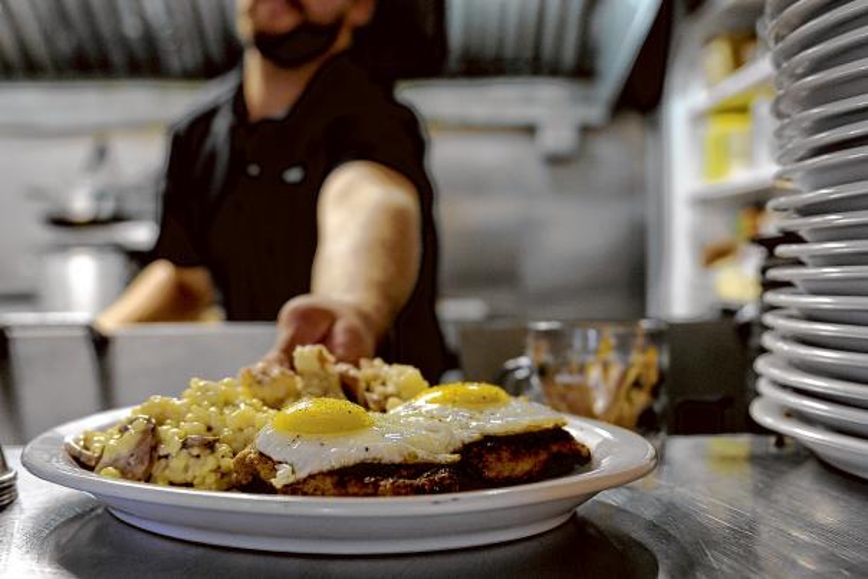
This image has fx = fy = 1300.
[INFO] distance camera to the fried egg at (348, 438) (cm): 62.0
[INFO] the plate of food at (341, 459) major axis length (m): 0.304
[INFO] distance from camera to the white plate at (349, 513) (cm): 55.2
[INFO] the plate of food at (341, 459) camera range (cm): 60.6
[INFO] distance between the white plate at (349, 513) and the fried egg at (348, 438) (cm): 7.2
